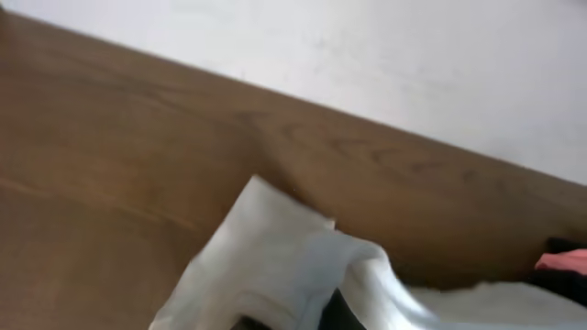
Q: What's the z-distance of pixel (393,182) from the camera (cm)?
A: 61.9 cm.
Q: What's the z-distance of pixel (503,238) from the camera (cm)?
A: 61.7 cm.
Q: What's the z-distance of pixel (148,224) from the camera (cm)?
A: 44.7 cm.
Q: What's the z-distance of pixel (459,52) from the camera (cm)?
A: 54.6 cm.
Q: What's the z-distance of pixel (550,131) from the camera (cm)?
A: 66.9 cm.
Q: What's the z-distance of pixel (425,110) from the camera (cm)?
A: 66.5 cm.
